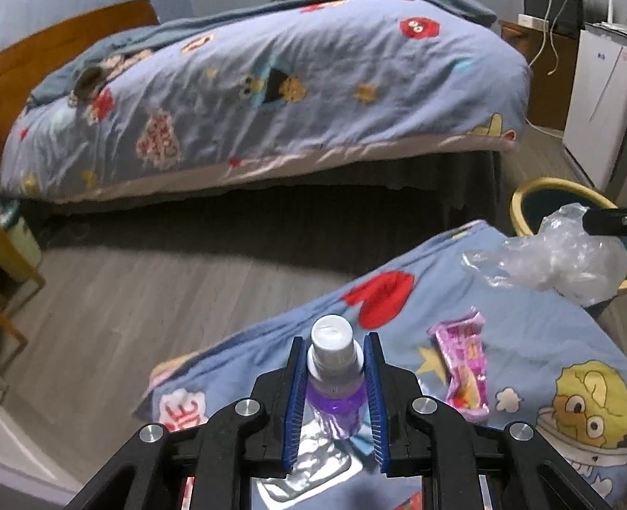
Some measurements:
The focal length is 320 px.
distant one of the cartoon-print quilt at (519,340), pixel (204,28) - Pixel (204,28)
the pink snack wrapper at (462,370) depth value - 27.7 centimeters
the small purple bottle at (334,382) distance to camera - 11.1 centimeters
depth of the foil blister sheet at (306,469) - 24.3 centimeters
nearest to cam (pixel (75,299)|pixel (348,8)) - Pixel (348,8)
straight-line distance the small purple bottle at (334,382) to the foil blister sheet at (306,469) - 19.9 centimeters
